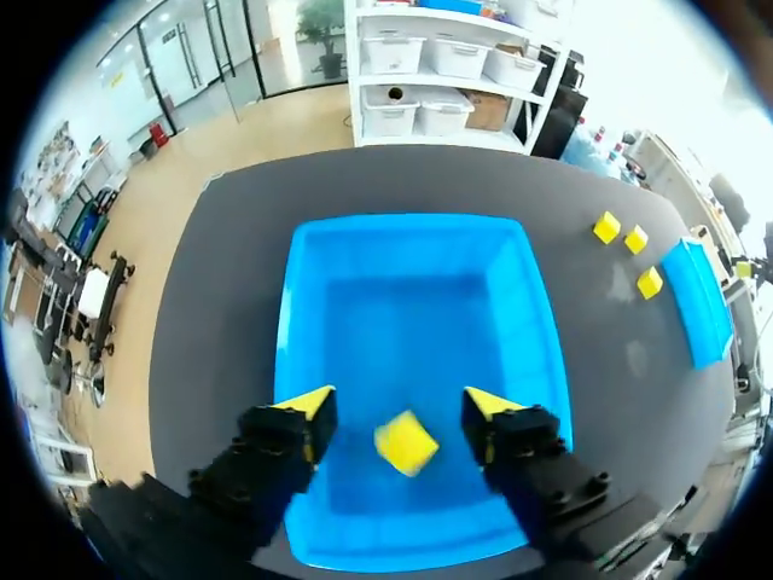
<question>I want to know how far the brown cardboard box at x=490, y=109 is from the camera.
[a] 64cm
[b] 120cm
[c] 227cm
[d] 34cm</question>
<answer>b</answer>
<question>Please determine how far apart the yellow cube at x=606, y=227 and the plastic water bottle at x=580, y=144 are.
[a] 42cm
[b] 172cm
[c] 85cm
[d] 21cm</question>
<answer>b</answer>
